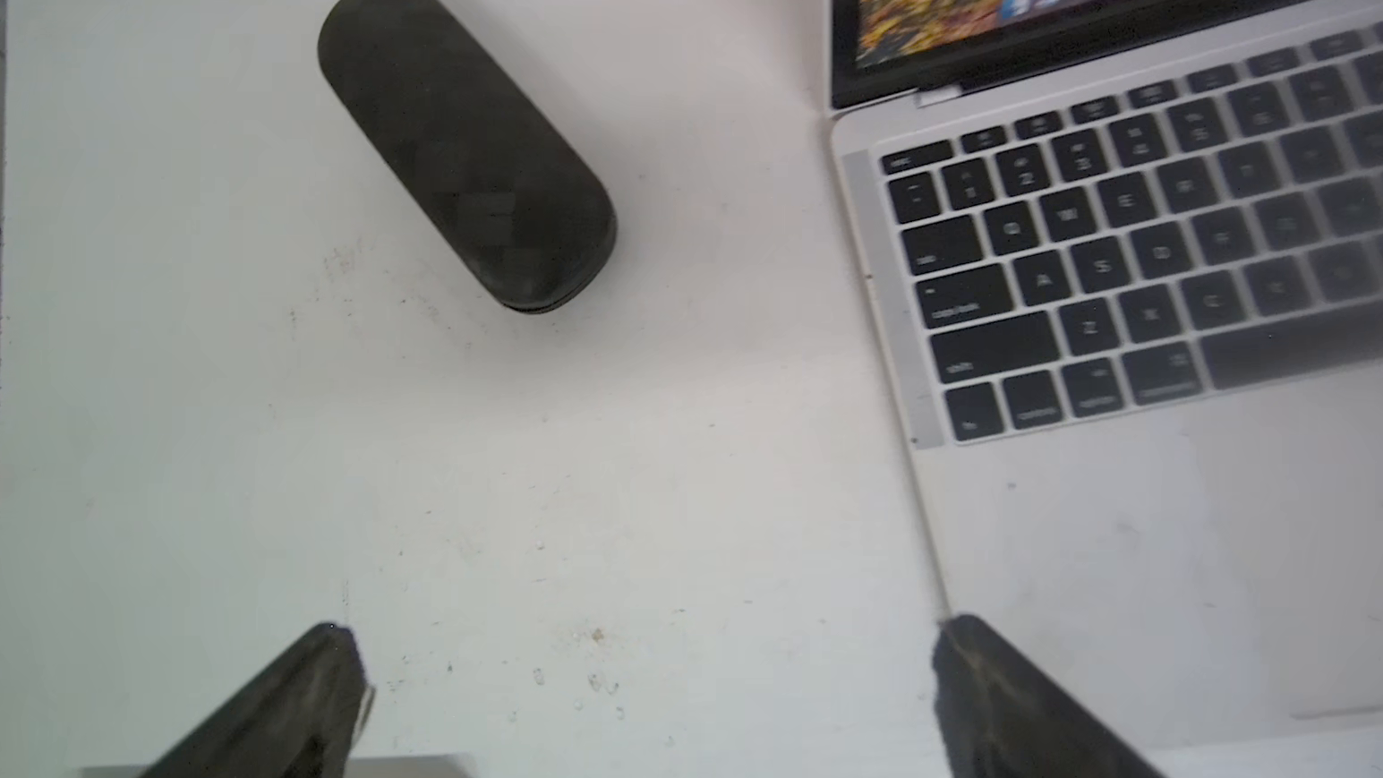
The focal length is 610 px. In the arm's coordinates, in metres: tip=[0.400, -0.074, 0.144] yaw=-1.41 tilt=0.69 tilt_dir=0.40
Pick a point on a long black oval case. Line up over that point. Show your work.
Long black oval case: pixel (465, 142)
Where the gripper would land: (719, 526)
Gap right in the picture ≈ -0.090 m
Gap up in the picture ≈ 0.134 m
Picture right, in the arm's axes = (cos(yaw), sin(yaw)) = (cos(-1.41), sin(-1.41)) = (0.160, -0.987)
Picture up, in the arm's axes = (-sin(yaw), cos(yaw)) = (0.987, 0.160)
Move = gap right · picture right + gap up · picture up = -0.090 · (0.160, -0.987) + 0.134 · (0.987, 0.160) = (0.118, 0.110) m
Goal = tip + move = (0.400, -0.074) + (0.118, 0.110) = (0.518, 0.036) m
Distance to move = √(0.118² + 0.110²) = 0.161 m
Lined up before the move (within 0.02 m)? 0.161 ≥ 0.02, so no
